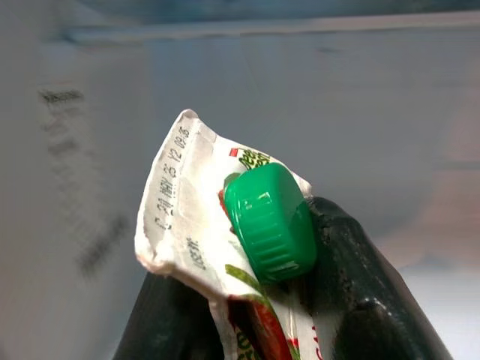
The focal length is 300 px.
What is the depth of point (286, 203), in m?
0.071
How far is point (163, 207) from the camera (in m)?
0.063
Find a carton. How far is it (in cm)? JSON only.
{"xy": [202, 226], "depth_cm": 6.6}
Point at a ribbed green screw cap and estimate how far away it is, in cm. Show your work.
Location: (269, 220)
Edges: (252, 170), (292, 276)
Size in pixels = √((292 - 252)² + (276 - 170)²) = 113 px
Actual size ≈ 2.7 cm
Distance from the camera = focal length × actual size / size in pixels = 300 × 2.7 / 113 = 7.2 cm
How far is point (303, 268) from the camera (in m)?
0.068
